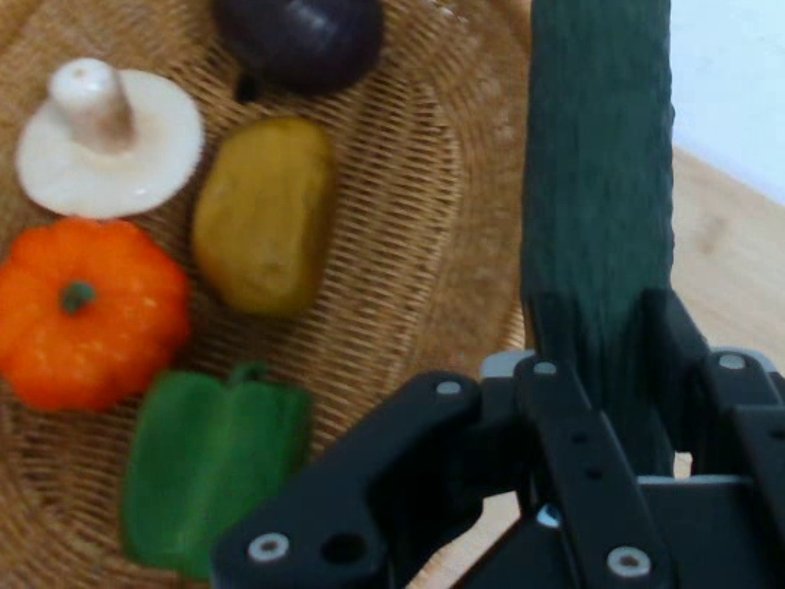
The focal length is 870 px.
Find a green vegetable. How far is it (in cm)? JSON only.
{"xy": [600, 117], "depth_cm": 20.0}
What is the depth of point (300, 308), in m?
0.39
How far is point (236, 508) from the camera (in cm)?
32.7
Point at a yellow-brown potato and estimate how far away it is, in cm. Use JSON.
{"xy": [265, 206], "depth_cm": 37.5}
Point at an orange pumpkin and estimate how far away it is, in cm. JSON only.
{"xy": [94, 300], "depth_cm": 35.2}
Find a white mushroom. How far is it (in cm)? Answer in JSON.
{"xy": [110, 146], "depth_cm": 38.2}
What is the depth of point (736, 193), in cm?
45.7
